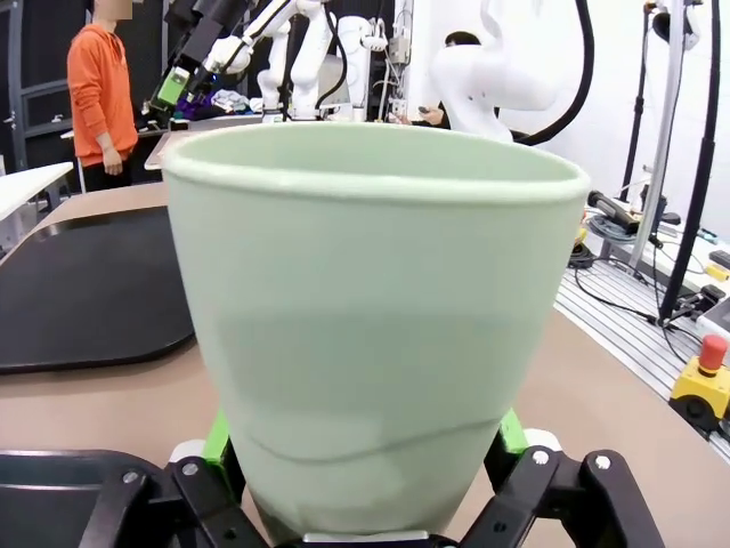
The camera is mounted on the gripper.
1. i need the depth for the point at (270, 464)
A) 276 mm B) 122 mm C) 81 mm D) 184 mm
C) 81 mm
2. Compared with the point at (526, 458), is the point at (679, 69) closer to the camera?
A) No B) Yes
A) No
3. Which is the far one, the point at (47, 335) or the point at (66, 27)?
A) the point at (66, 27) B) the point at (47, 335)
A) the point at (66, 27)
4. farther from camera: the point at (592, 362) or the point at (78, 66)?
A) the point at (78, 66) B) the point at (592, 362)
A) the point at (78, 66)
